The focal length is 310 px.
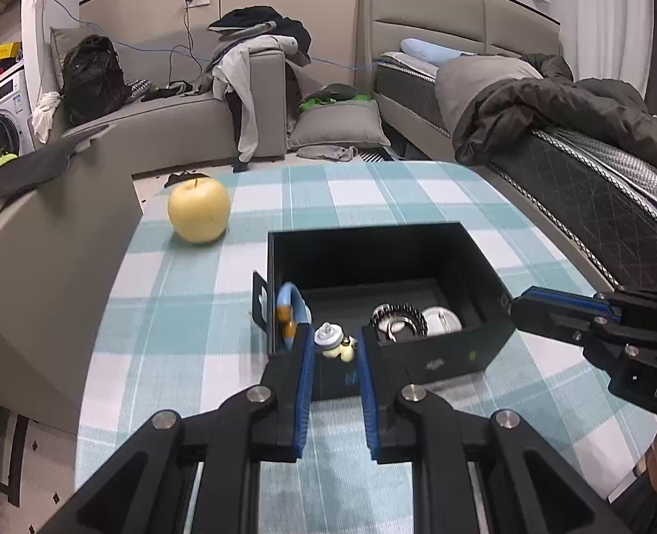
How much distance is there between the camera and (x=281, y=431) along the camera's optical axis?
7.0cm

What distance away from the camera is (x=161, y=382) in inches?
8.50

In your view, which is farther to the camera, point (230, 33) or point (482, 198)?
point (230, 33)

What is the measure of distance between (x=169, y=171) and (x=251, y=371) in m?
1.361

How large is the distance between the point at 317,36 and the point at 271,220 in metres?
1.728

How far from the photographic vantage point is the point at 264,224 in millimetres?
380

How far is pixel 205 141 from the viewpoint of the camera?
46.88 inches

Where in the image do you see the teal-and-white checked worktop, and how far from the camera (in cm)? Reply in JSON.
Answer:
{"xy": [174, 320], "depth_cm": 26.4}

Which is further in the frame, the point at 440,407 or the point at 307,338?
the point at 307,338

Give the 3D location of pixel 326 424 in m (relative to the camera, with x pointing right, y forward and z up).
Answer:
(-0.002, 0.201, -0.113)

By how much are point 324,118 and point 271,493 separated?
1.502 m

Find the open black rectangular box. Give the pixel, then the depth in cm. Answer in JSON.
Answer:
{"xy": [439, 360], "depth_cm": 19.9}

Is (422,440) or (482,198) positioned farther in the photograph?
(482,198)

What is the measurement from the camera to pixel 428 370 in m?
0.206

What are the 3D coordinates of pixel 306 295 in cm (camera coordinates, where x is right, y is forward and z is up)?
(-2.1, 29.1, -2.7)

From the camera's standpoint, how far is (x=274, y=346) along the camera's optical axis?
0.564 feet

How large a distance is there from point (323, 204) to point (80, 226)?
0.331 m

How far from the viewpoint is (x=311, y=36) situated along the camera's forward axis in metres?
1.480

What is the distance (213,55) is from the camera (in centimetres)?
108.1
